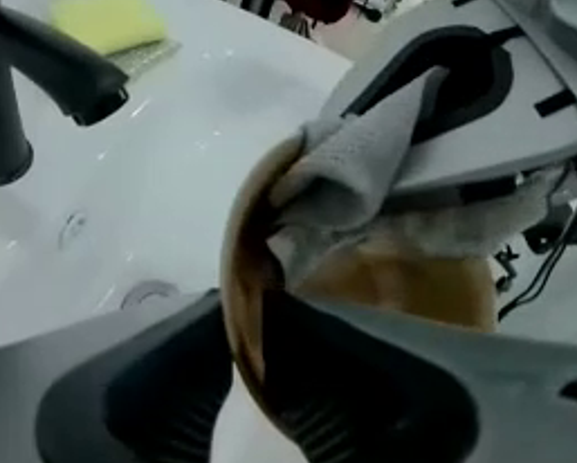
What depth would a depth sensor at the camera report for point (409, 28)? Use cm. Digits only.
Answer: 12.9
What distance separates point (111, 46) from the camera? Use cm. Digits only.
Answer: 22.3
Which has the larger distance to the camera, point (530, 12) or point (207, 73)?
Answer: point (207, 73)
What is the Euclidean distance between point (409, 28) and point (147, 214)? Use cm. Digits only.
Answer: 20.4
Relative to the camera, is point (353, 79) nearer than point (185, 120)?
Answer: Yes.
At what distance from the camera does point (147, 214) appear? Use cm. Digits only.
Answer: 23.3
